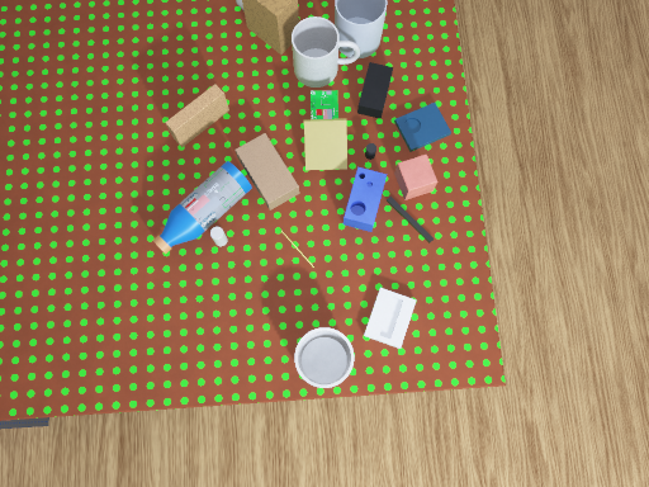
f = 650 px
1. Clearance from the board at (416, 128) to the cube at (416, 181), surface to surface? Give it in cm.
2.8 cm
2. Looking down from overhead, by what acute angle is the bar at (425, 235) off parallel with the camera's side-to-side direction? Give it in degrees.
47 degrees
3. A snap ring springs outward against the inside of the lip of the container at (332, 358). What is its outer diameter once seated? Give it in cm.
7.9 cm
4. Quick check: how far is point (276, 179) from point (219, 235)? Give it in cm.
13.0 cm
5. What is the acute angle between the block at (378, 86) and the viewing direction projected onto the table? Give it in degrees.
13 degrees
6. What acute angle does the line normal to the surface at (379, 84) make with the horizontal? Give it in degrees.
90 degrees
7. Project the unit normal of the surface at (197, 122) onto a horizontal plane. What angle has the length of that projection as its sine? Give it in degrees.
89 degrees
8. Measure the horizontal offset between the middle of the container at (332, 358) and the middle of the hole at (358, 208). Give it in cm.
24.3 cm
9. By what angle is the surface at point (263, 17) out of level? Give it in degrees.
90 degrees
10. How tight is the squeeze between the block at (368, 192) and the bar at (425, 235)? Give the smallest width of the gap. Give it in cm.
1.0 cm
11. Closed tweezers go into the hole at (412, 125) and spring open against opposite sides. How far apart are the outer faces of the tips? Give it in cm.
2.9 cm
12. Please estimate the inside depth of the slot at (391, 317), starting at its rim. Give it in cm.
0.6 cm
